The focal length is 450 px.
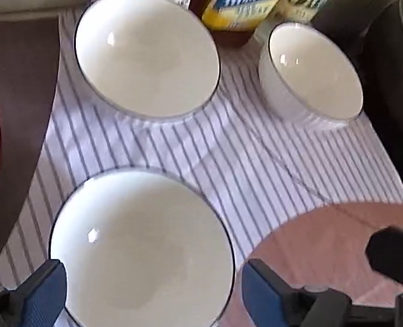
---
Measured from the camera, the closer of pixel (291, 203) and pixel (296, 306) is pixel (296, 306).
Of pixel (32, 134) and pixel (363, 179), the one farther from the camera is pixel (363, 179).
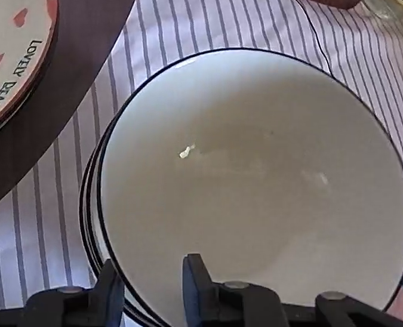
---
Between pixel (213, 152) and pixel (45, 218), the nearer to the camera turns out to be pixel (213, 152).
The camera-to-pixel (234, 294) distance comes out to 4.1 in.
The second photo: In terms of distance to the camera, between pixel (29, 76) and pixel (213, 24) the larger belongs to pixel (213, 24).
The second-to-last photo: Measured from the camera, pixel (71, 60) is 14.8 in away.
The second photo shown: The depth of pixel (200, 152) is 7.3 in.
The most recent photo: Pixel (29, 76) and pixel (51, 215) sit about 3.0 in from each other.
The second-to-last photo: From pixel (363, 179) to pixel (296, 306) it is 15.8 in.
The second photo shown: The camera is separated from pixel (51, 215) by 9.0 in.
